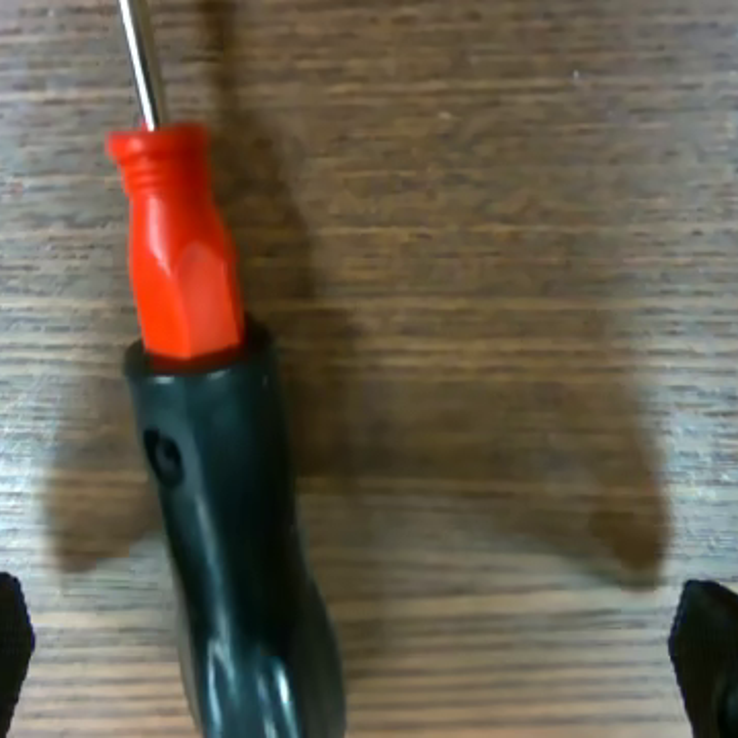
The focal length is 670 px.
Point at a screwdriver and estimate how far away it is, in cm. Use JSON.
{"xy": [261, 652], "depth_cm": 8.4}
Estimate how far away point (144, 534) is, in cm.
9.9
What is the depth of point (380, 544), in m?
0.099
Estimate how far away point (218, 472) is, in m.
0.075
